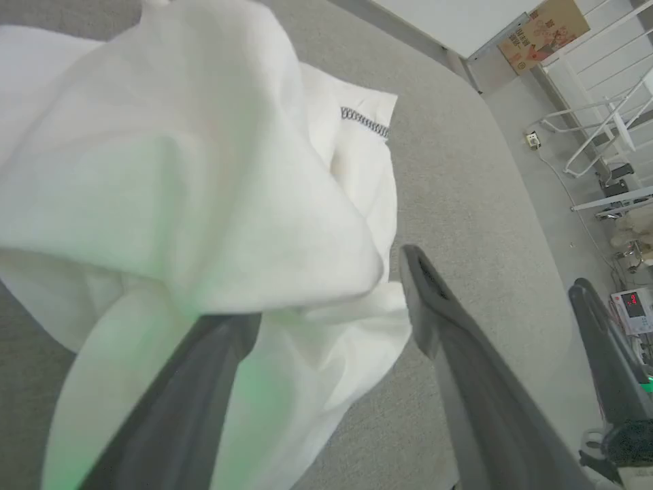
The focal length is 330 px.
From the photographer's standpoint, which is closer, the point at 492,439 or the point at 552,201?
the point at 492,439

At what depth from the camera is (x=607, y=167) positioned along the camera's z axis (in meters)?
2.936

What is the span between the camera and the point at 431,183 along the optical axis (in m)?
0.356

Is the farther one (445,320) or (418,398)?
(418,398)

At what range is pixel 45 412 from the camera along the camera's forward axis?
0.110 metres

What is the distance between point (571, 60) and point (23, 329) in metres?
4.052

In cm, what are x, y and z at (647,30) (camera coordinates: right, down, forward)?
(272.6, -181.3, 257.9)

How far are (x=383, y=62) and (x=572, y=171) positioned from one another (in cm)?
270.1

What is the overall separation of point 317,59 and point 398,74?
0.138 m

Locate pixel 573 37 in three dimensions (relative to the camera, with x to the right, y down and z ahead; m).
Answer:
(1.723, -1.448, 2.176)

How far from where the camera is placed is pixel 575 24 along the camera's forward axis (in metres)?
2.124

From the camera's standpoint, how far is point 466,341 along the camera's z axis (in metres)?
0.074

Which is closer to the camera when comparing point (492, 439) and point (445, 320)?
point (492, 439)

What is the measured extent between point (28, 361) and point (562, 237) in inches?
90.21

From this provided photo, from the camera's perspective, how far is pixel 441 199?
35.7 centimetres

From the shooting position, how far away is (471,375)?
2.66 inches

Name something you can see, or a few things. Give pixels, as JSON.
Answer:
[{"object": "garment", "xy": [149, 177]}]

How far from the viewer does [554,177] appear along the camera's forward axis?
2.154 metres
